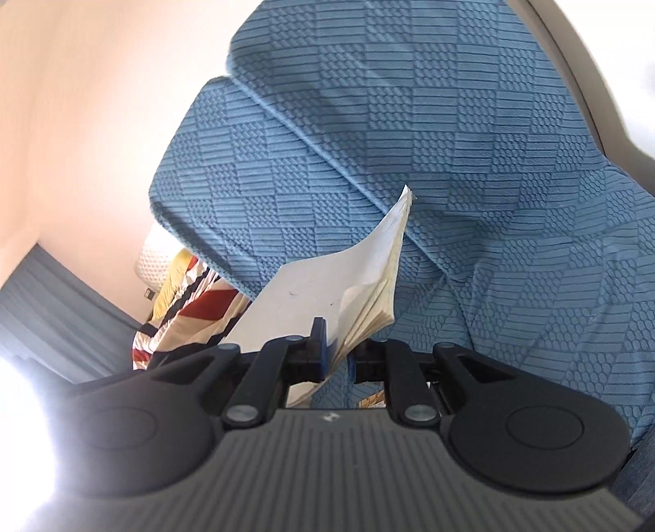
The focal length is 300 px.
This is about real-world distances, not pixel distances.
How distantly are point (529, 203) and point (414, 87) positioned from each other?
260 millimetres

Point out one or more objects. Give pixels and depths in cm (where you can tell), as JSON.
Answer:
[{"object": "grey curtain", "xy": [49, 311]}, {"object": "pale wall", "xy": [82, 102]}, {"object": "striped blanket", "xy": [184, 311], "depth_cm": 79.7}]

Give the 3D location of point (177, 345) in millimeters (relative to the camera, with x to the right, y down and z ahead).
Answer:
(-433, 254, 743)

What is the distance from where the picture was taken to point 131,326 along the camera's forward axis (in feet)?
9.495

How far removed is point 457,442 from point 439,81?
40.8 centimetres

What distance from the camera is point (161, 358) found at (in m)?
0.712

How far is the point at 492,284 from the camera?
427 mm

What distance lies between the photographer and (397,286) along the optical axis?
0.566 meters

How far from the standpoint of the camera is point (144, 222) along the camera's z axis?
206.4 centimetres

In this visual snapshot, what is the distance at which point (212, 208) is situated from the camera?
1.751 feet

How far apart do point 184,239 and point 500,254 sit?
601mm

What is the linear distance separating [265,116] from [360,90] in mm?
146

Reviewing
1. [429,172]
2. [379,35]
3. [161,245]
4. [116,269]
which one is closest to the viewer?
[379,35]

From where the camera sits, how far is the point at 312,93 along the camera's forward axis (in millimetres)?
365

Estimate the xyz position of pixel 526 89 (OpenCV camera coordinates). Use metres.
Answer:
(0.269, -0.230, 0.312)

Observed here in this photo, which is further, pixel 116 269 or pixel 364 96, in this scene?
pixel 116 269

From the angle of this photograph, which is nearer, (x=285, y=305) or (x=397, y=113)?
(x=285, y=305)

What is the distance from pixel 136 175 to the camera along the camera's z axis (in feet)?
5.992
